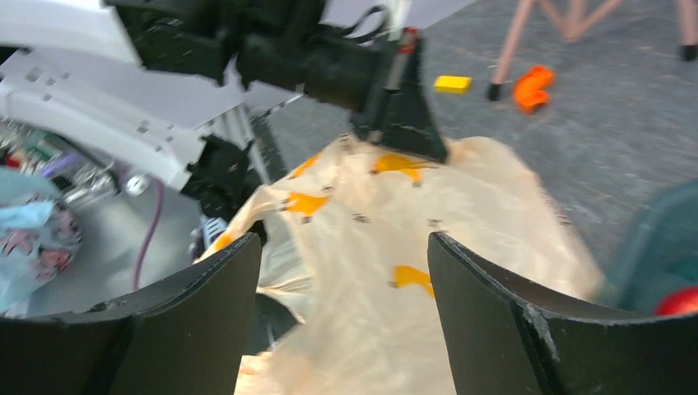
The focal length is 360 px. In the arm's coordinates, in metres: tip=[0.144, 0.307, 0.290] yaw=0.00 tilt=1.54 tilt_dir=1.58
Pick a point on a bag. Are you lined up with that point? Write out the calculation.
Bag: pixel (395, 231)
Going straight down, the gripper lands at: (393, 318)
Error right in the picture ~ 0.006 m
Error up in the picture ~ 0.067 m
Picture right, in the arm's axes = (cos(yaw), sin(yaw)) = (cos(0.00), sin(0.00)) = (1.000, 0.000)
Picture up, in the arm's axes = (-sin(yaw), cos(yaw)) = (0.000, 1.000)
Move = error right * picture right + error up * picture up = 0.006 * (1.000, 0.000) + 0.067 * (0.000, 1.000) = (0.006, 0.067) m
Target = tip + move = (0.144, 0.307) + (0.006, 0.067) = (0.150, 0.374) m
Distance to move = sqrt(0.006**2 + 0.067**2) = 0.067 m
Lined up (within 0.02 m)? 0.067 >= 0.02, so no
